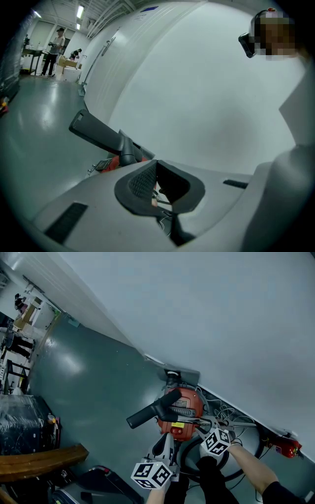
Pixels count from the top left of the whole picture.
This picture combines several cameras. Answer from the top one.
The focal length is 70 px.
- Next, the distance between the vacuum at column 110, row 164 and the surface at column 222, row 83. (in m)
- ~0.607 metres
- Compute the depth of the vacuum at column 110, row 164 in camera coordinates. (in m)
- Approximately 0.239 metres.
- How much is the distance from the surface at column 185, row 129 to the surface at column 209, row 143, in m?
- Around 0.139 metres, point to point.
